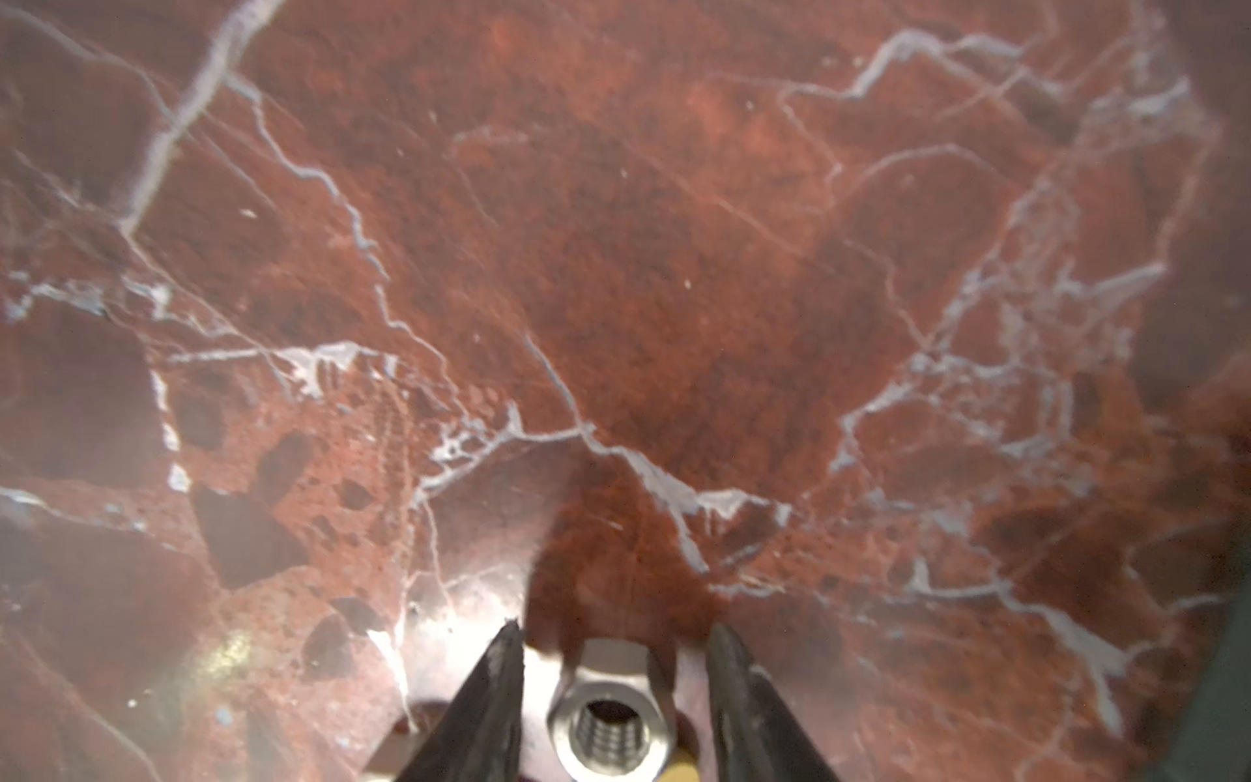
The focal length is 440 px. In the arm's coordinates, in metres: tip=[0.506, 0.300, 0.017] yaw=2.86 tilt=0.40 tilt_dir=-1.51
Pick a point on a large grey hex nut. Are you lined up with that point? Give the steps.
Large grey hex nut: at (610, 718)
Where the gripper would land: (605, 647)
Gap right in the image ≈ 0.001 m
Gap up in the image ≈ -0.016 m
Image right, in the arm's axes = (cos(yaw), sin(yaw)) = (cos(2.86), sin(2.86)) = (-0.961, 0.278)
Image up, in the arm's axes = (-sin(yaw), cos(yaw)) = (-0.278, -0.961)
Move = gap right × image right + gap up × image up = 0.001 × (-0.961, 0.278) + (-0.016) × (-0.278, -0.961) = (0.003, 0.016) m
Goal = tip + move = (0.506, 0.300) + (0.003, 0.016) = (0.509, 0.316) m
Distance to move = √(0.003² + 0.016²) = 0.016 m
Lined up (within 0.02 m)? 0.016 < 0.02, so yes
